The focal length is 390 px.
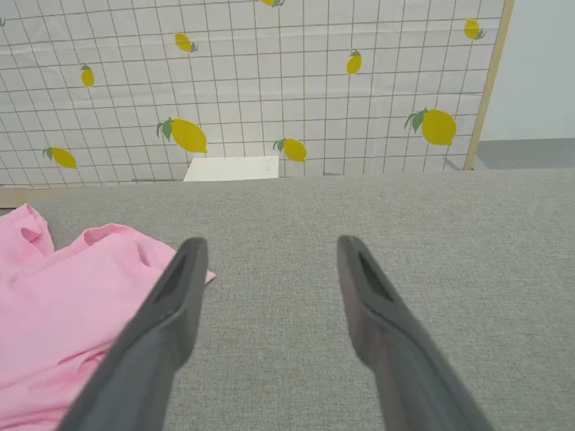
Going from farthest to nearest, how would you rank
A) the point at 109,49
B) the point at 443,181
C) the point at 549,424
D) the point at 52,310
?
the point at 109,49
the point at 443,181
the point at 52,310
the point at 549,424

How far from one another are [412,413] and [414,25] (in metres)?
0.870

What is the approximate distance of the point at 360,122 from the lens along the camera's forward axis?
911 mm

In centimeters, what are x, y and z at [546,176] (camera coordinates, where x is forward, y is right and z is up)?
(43.9, 28.2, 4.3)

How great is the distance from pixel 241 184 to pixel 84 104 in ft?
2.132

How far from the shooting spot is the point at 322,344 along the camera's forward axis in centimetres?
25.4

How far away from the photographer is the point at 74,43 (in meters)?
0.793

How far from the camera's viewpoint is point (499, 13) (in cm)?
78.4

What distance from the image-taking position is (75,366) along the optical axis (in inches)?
7.97

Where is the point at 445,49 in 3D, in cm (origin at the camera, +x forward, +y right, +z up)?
(82.1, 32.4, 34.4)

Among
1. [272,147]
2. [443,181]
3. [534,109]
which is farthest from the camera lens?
[534,109]

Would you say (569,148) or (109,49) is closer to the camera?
(109,49)

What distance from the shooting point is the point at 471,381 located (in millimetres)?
232

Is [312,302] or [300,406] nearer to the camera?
[300,406]

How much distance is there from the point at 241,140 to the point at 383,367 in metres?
0.894

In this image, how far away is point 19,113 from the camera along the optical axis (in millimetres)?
883

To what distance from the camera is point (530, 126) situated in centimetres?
110.6

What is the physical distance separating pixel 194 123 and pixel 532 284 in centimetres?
78.4

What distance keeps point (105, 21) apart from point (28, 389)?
803 millimetres

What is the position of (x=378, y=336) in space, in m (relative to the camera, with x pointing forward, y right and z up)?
(0.080, 0.018, -0.025)

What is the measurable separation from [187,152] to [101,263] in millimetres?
710

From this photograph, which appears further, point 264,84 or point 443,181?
point 264,84

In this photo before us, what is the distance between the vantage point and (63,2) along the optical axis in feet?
2.442
